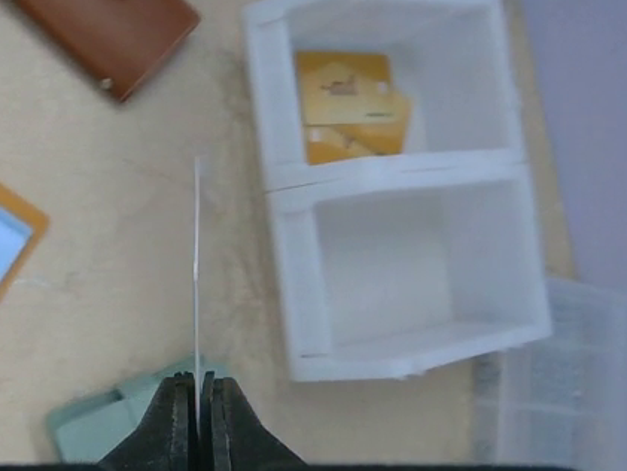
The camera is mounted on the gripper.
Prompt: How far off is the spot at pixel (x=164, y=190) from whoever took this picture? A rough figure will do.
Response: 40 centimeters

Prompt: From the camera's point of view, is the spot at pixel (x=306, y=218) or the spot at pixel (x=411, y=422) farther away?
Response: The spot at pixel (x=411, y=422)

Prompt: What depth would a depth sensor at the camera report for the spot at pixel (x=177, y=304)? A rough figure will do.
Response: 40 centimeters

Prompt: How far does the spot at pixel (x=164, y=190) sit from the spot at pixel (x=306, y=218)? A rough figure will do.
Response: 9 centimeters

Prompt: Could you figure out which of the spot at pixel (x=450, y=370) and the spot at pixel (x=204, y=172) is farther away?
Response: The spot at pixel (x=450, y=370)

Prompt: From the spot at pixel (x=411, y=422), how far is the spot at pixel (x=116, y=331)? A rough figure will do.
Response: 24 centimeters

